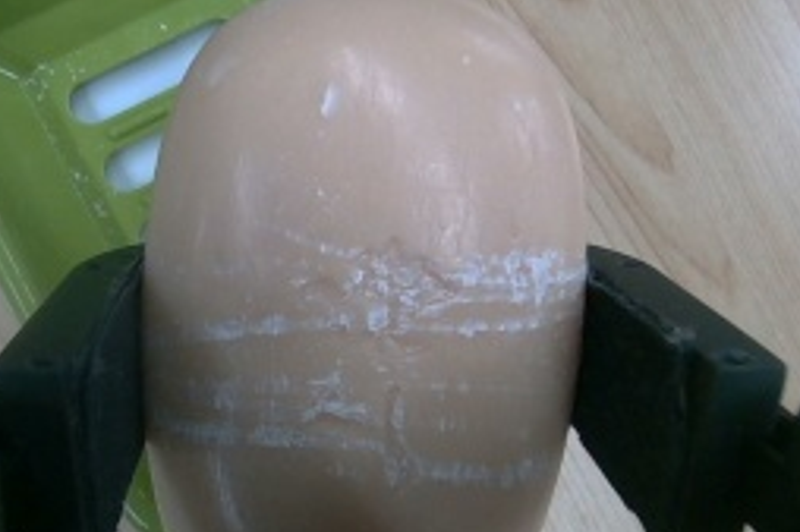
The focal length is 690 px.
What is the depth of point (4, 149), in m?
0.15
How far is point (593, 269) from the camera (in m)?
0.09
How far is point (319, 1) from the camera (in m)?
0.08
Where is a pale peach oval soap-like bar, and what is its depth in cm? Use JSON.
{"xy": [366, 266], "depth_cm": 7.7}
